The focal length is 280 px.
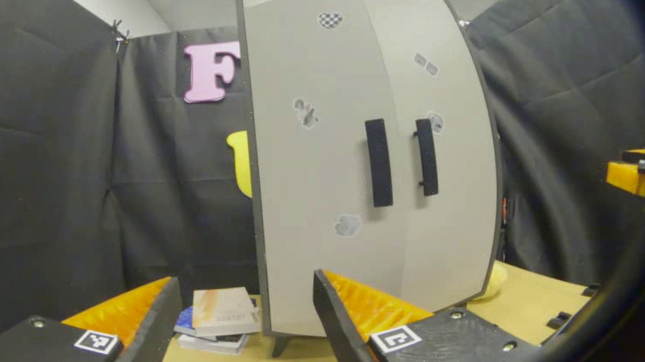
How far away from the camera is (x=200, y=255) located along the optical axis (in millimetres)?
1004

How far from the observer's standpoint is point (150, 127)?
99.3cm

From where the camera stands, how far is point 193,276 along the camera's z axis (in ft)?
3.26

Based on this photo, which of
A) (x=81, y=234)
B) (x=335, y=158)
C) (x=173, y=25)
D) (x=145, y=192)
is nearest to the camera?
(x=335, y=158)

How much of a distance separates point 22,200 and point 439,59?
3.817 ft

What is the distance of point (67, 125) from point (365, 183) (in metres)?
1.01

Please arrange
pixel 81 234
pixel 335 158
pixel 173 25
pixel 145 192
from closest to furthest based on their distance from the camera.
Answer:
pixel 335 158 < pixel 81 234 < pixel 145 192 < pixel 173 25

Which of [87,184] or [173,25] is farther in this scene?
[173,25]

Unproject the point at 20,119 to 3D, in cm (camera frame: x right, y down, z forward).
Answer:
(-88.1, -17.3, 42.6)

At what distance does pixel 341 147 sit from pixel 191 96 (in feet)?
3.04

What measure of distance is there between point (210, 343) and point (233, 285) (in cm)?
45.7

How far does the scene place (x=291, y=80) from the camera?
47.6 centimetres

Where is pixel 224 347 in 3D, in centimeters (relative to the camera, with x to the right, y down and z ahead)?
(-21.1, 53.4, 59.9)

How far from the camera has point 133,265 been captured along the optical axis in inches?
35.40

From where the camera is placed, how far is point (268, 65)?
484 millimetres

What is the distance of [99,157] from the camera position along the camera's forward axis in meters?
0.83

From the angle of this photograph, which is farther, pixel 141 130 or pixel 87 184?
pixel 141 130

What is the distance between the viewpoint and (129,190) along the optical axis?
92.6cm

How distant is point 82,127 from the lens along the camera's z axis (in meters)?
0.74

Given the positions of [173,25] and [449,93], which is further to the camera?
[173,25]

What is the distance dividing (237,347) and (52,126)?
3.284 ft

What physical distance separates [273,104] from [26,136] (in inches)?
31.09

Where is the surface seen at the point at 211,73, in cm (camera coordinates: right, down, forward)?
(-49.3, -56.4, 110.7)
